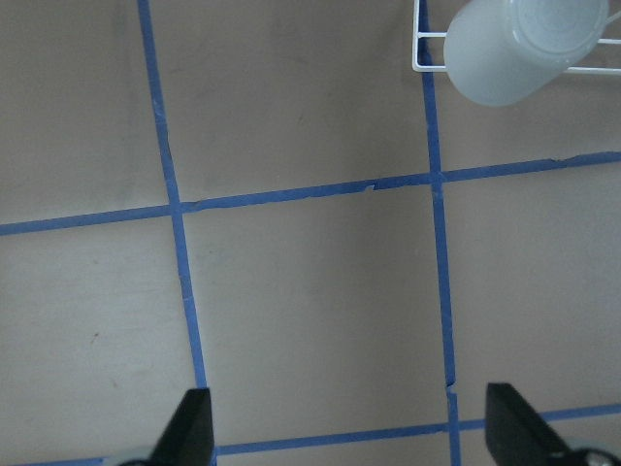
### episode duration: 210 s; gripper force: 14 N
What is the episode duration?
The episode duration is 210 s.

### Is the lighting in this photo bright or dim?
Fairly dim

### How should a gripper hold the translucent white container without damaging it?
Gently, around its sides

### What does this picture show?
It shows a pale surface divided by blue lines, with a translucent white cup-like container on a white wire rack at the top right and dark gripper tips at the bottom edge.

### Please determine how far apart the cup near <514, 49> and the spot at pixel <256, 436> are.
15.6 in

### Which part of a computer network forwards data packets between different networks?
A router

